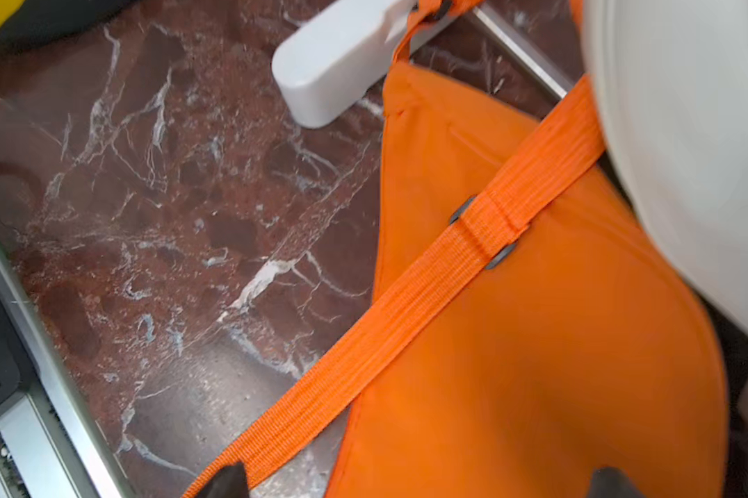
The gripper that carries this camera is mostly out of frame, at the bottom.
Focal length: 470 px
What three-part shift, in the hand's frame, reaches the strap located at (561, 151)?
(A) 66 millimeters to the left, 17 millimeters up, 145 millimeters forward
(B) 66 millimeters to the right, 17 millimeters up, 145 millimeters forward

(B) 66 millimeters to the right, 17 millimeters up, 145 millimeters forward

